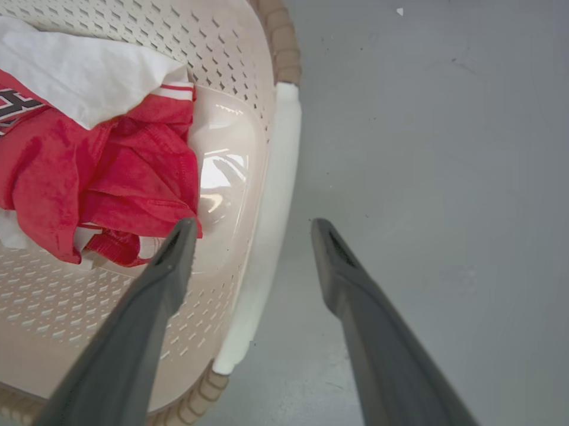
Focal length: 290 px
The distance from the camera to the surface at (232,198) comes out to 0.273 m.
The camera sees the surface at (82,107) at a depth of 0.195 m.
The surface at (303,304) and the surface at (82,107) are 0.245 m apart.
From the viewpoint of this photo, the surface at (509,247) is 0.267 m away.
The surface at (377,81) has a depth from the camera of 0.263 m.
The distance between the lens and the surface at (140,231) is 0.231 m.
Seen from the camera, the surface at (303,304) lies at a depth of 0.275 m.
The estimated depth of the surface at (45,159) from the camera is 0.201 m.
